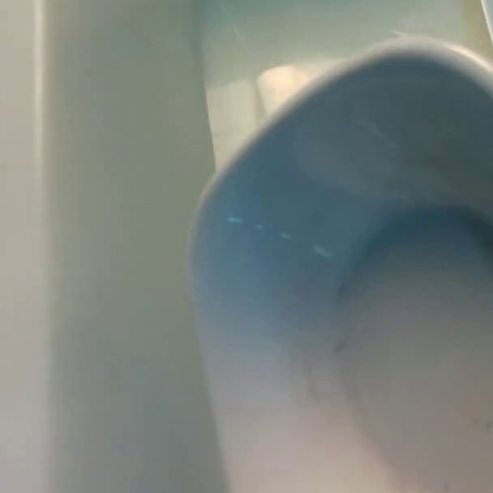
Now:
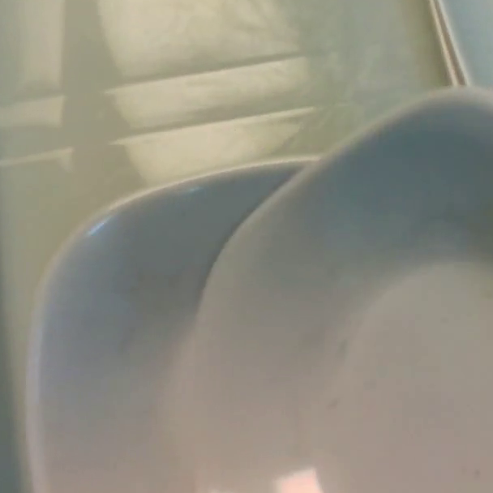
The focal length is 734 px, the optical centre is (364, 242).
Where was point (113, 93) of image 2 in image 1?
hidden
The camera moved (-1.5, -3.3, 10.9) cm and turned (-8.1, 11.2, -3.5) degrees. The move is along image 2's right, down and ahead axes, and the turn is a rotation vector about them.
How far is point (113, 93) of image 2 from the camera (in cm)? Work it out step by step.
Same point in image 1: hidden, so can't triangulate
Depth ≈ 25.4 cm
